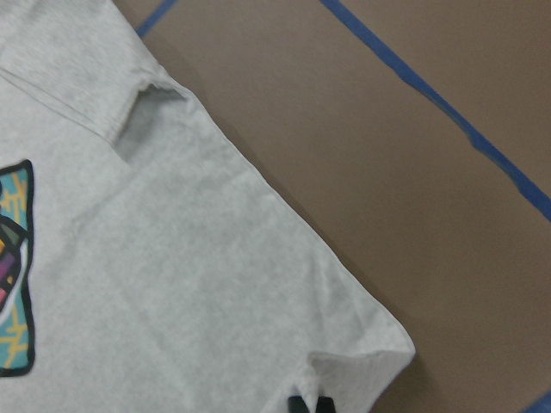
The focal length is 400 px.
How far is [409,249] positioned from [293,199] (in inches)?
3.49

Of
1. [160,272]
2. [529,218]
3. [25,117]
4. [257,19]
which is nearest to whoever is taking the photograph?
[529,218]

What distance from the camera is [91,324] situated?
0.300 m

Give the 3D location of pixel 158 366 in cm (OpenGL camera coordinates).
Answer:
(-8.3, -11.4, -28.1)

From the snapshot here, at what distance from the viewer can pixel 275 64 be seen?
0.310m

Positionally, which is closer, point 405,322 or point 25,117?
point 405,322

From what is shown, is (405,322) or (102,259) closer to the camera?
(405,322)

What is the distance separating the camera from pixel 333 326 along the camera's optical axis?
0.261 meters

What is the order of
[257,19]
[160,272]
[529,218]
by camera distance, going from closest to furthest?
[529,218]
[160,272]
[257,19]

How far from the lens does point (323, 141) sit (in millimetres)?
294

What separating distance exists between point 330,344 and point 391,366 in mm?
42

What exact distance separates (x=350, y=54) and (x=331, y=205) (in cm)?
11.4

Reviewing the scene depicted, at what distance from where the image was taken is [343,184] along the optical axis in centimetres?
28.6

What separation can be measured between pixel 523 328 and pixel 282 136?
0.672 feet

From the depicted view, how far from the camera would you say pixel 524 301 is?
0.249 meters

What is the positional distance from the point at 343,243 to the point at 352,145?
0.071 m

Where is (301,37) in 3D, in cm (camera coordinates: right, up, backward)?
(1.9, 13.0, -30.7)

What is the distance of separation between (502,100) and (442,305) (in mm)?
143

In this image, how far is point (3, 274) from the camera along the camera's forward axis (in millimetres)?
323

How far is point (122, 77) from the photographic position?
1.036 feet

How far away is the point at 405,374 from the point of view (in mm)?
262

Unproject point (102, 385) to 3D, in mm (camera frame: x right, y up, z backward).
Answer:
(-127, -132, -290)
